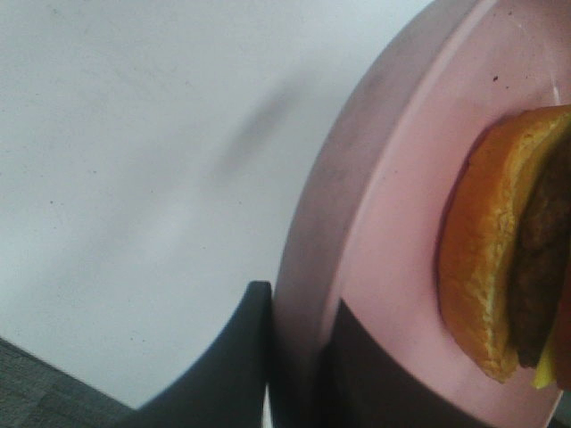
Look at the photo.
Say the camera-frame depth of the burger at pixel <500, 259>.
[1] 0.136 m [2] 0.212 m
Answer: [1] 0.136 m
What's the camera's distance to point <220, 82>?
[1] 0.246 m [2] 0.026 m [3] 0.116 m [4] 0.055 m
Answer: [1] 0.246 m
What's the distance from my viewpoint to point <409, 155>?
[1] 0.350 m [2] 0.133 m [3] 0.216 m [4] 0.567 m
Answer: [2] 0.133 m
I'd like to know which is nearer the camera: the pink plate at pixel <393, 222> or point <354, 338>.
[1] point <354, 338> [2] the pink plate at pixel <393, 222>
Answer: [1] point <354, 338>
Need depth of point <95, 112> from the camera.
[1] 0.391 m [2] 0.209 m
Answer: [2] 0.209 m
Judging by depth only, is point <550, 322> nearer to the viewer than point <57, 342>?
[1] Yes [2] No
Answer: [1] Yes
